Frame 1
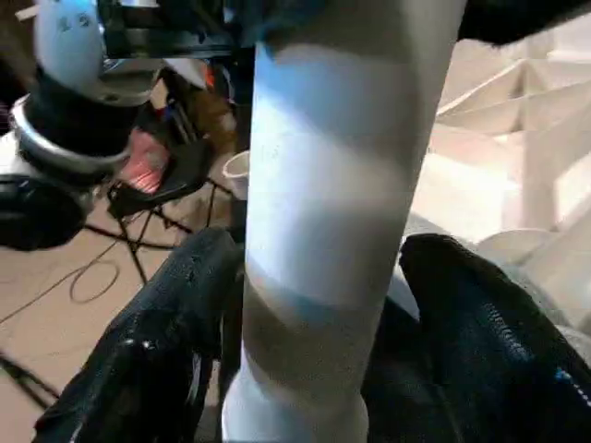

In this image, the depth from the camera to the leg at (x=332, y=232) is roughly eight centimetres.
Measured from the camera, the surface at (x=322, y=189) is eight centimetres away.
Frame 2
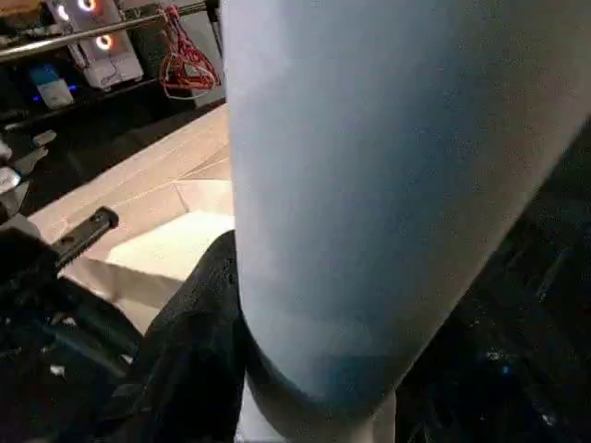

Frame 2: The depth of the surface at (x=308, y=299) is six centimetres.
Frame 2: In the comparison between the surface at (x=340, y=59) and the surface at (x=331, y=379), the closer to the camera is the surface at (x=340, y=59).
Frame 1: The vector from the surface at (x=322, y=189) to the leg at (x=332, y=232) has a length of one centimetre.
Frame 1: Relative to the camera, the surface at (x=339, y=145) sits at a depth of seven centimetres.
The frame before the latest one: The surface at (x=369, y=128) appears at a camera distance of seven centimetres.
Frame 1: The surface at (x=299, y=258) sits eight centimetres from the camera.
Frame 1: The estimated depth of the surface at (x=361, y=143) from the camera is seven centimetres.
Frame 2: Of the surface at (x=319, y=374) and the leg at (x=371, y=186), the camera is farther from the surface at (x=319, y=374).
